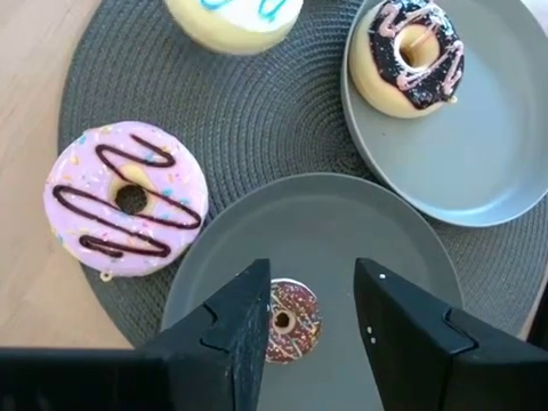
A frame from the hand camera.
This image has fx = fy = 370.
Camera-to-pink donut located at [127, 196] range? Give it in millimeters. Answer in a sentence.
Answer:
Its depth is about 211 mm.
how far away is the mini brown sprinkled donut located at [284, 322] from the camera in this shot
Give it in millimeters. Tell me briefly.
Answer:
About 216 mm.
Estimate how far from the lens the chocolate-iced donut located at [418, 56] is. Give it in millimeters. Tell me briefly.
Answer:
About 257 mm.
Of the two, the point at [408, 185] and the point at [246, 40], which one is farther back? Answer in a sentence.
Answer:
My answer is the point at [408, 185].
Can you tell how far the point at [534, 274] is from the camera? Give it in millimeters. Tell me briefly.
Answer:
About 295 mm from the camera.
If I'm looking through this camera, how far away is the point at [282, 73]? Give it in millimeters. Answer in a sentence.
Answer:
The point at [282, 73] sits about 253 mm away.
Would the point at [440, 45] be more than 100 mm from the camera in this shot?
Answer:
Yes
